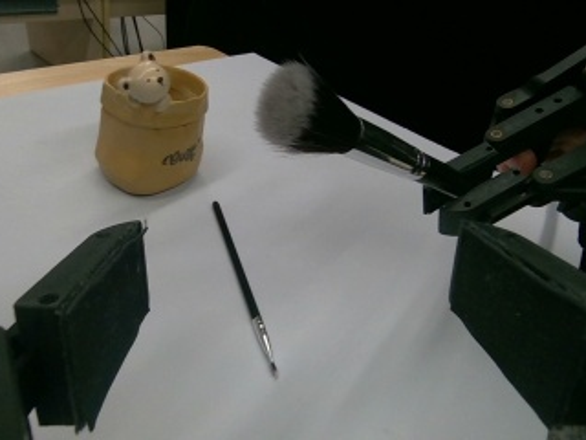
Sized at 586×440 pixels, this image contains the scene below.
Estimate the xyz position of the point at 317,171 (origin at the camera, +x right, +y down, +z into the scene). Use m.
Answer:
(0.024, -0.048, 0.399)

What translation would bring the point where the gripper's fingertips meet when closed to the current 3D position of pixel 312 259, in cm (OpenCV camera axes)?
(1.4, 2.2, 18.6)

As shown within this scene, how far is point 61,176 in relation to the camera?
11.67 inches

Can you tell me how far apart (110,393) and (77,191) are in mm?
165

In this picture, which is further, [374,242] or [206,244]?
[374,242]

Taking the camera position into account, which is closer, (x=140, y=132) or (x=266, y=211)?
(x=140, y=132)

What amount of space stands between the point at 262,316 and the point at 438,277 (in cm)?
15.2

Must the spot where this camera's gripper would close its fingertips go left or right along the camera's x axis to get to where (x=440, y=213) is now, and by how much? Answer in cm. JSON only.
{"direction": "right", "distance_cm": 7.0}

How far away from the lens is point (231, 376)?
21.3cm

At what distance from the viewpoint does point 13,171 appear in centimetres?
28.7

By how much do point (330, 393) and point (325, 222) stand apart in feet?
0.49

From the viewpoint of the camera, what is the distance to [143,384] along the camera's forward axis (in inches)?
7.74

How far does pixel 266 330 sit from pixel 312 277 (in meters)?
0.06

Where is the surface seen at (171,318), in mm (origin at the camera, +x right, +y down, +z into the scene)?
(-72, 58, 230)

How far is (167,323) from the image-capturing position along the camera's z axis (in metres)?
0.23

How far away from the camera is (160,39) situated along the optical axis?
179.7 cm

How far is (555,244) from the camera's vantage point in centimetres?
40.0

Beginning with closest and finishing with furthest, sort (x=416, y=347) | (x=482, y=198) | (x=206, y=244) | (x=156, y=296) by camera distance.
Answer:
1. (x=482, y=198)
2. (x=156, y=296)
3. (x=416, y=347)
4. (x=206, y=244)

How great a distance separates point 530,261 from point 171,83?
30.8 centimetres

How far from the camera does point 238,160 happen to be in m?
0.38

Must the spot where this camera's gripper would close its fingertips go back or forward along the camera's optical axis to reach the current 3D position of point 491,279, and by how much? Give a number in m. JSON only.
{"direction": "back", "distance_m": 0.029}

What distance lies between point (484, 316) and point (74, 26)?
1846mm

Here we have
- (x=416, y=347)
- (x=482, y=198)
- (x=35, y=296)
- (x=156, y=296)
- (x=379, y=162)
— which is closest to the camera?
(x=35, y=296)

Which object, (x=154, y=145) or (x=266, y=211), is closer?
(x=154, y=145)

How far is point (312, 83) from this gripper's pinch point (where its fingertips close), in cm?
4.6

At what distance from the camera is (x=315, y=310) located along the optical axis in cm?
26.3

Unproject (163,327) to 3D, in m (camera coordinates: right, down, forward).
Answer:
(-0.075, 0.062, 0.224)
